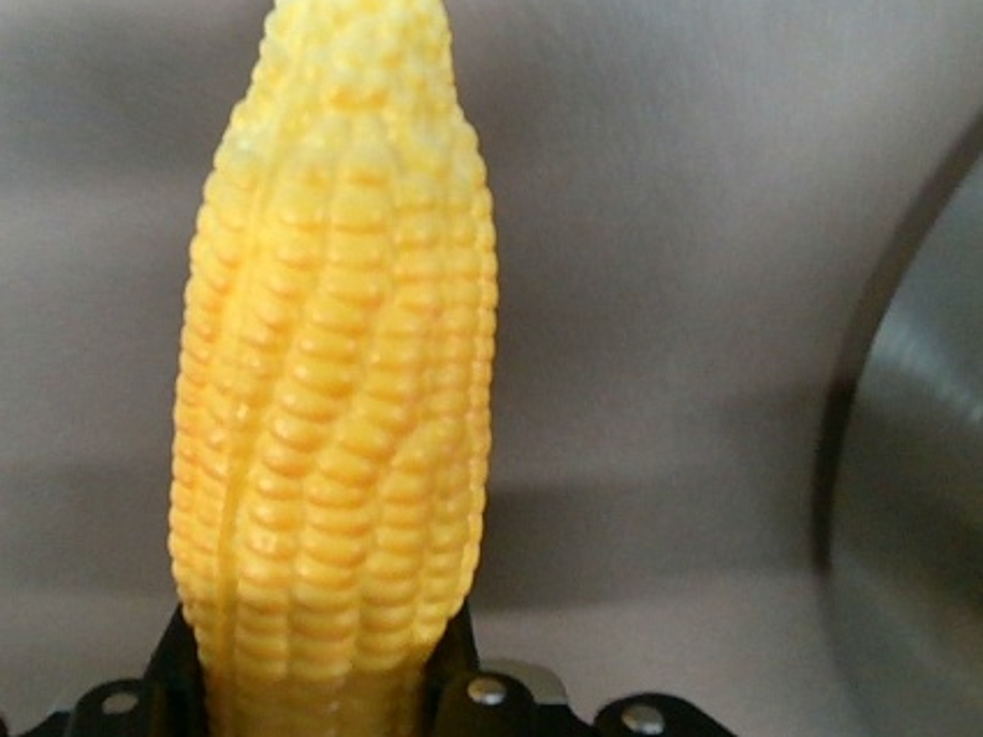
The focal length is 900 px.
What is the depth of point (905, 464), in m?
0.139
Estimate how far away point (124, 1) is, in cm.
15.3
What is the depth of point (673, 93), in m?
0.152
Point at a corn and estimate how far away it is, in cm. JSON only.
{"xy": [337, 346], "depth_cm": 10.8}
